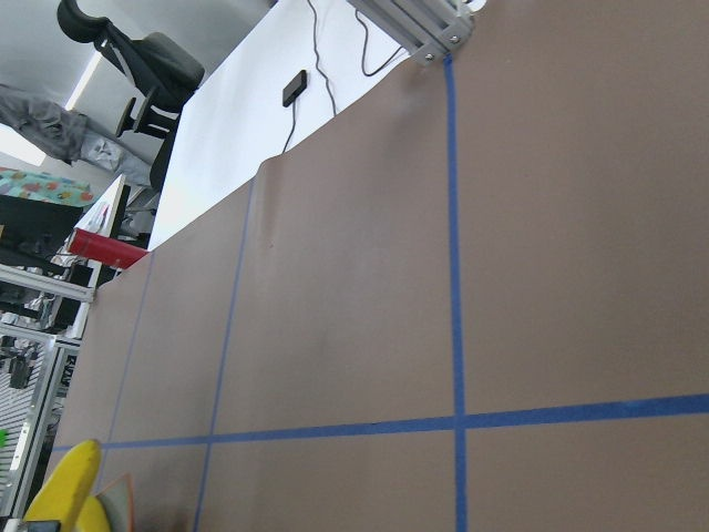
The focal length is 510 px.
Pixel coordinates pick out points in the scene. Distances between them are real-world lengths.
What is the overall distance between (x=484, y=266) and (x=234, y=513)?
0.402m

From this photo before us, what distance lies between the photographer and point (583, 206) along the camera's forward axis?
0.366 metres

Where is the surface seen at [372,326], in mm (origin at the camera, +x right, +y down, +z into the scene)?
(17, 60, 496)

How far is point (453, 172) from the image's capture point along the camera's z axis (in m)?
0.476

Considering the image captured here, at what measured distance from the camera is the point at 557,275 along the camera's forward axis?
0.365m

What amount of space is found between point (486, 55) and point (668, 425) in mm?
357

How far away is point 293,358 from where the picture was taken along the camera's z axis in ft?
1.903

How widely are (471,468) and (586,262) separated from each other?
168 millimetres

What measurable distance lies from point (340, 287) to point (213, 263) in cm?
35.4

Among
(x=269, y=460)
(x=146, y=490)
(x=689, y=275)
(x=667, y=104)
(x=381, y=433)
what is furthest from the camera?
(x=146, y=490)

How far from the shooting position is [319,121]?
93.1 centimetres

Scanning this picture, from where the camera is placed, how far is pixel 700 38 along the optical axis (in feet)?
1.108

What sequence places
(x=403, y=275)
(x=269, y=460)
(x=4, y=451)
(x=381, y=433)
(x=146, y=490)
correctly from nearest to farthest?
(x=381, y=433) → (x=403, y=275) → (x=269, y=460) → (x=146, y=490) → (x=4, y=451)

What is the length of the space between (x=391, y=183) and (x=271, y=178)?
0.279 m

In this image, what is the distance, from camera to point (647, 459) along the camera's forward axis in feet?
0.942

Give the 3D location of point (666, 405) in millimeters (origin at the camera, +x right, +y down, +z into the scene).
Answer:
(176, 80, 289)

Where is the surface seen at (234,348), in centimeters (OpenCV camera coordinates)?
(-16.3, 11.4, 69.1)

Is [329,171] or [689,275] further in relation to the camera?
[329,171]

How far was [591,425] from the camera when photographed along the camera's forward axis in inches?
12.44

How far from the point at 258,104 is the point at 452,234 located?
86.3cm

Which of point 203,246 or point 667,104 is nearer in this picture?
point 667,104

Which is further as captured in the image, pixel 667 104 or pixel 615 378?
pixel 667 104

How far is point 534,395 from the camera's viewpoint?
1.148ft
